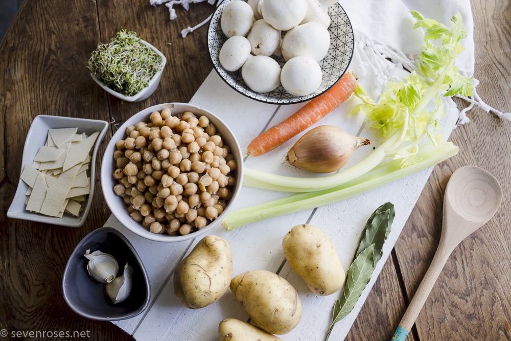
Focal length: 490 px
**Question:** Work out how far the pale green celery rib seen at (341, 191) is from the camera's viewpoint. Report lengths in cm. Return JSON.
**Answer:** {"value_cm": 55}

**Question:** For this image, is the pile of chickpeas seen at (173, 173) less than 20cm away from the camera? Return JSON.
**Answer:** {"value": false}

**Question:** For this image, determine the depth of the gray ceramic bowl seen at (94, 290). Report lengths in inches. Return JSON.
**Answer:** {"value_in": 20}

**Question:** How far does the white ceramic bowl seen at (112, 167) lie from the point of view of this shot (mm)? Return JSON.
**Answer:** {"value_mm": 496}

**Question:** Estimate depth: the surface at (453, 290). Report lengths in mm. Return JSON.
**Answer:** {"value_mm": 561}

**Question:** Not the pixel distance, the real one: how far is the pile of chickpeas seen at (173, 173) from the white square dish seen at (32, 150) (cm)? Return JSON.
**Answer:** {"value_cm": 17}

